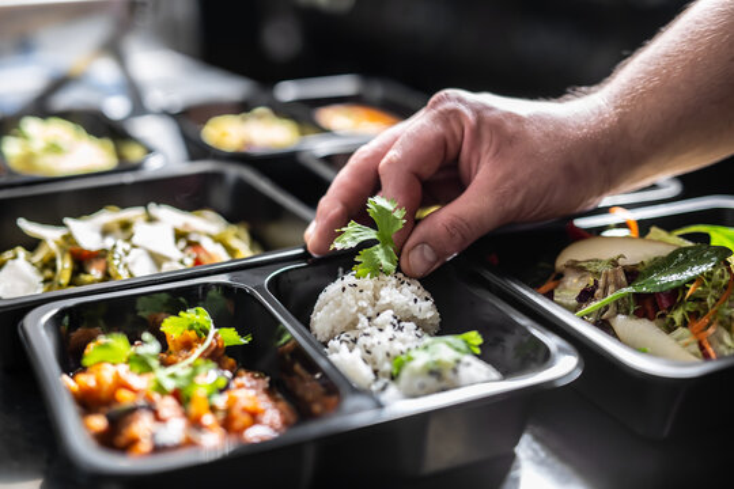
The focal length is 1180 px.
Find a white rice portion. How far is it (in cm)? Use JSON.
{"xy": [370, 303], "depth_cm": 50.7}
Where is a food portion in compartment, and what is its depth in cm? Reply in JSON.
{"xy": [173, 389], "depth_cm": 43.7}
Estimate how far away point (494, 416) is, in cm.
44.2
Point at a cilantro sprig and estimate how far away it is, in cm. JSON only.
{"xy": [151, 352], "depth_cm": 45.2}
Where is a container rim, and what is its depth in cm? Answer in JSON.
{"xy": [296, 433], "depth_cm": 40.9}
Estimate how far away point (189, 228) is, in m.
0.650
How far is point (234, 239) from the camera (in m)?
0.658
